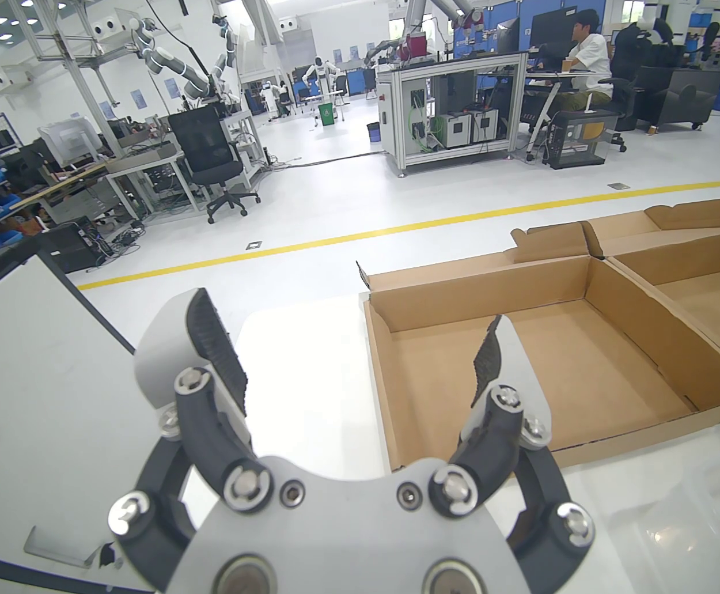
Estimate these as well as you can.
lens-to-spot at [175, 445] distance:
7 cm
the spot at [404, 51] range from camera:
276 cm
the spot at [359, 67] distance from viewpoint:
500 cm
